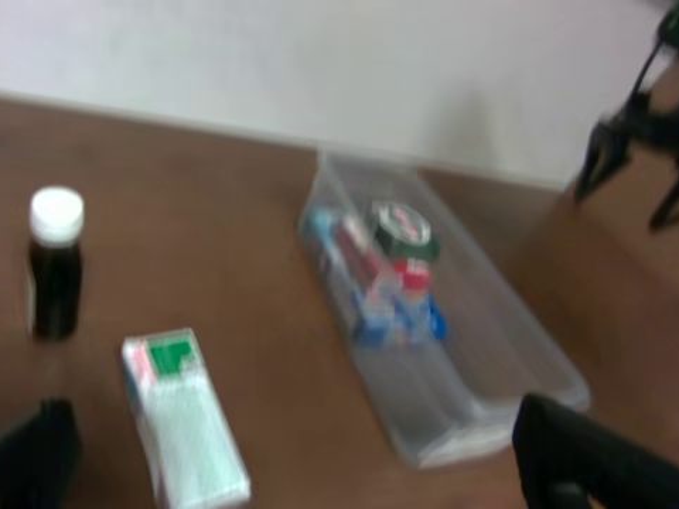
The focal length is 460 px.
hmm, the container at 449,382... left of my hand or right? Right, as far as I can tell.
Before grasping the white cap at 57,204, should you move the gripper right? no
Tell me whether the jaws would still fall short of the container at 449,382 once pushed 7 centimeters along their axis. yes
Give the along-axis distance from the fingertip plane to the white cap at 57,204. The white cap at 57,204: 19.2 centimeters.
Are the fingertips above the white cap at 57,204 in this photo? No.
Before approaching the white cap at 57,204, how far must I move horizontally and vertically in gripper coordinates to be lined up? Shift 13.7 centimeters left and 2.2 centimeters down.
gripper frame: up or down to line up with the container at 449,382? You'd move down.
